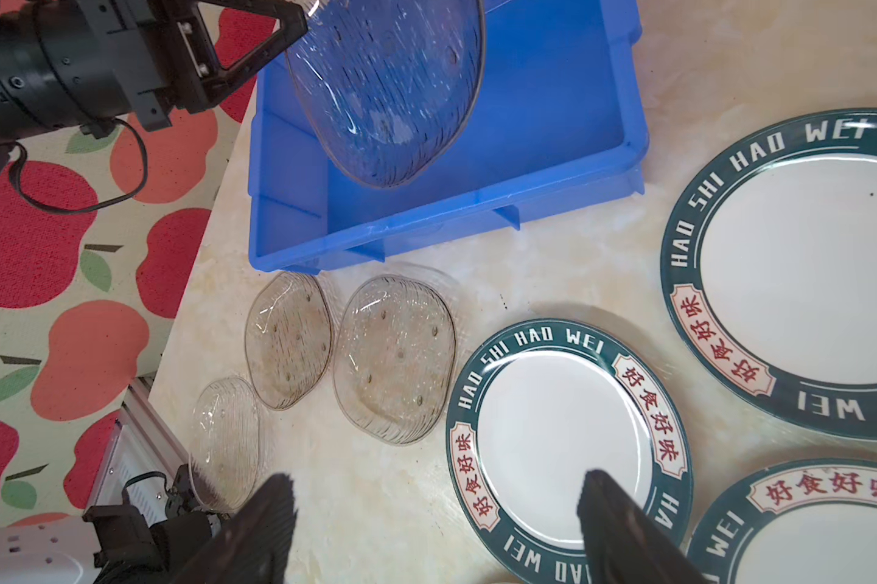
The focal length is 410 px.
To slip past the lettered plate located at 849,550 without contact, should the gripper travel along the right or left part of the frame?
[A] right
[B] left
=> B
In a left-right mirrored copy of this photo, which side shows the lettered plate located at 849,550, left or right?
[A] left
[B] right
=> A
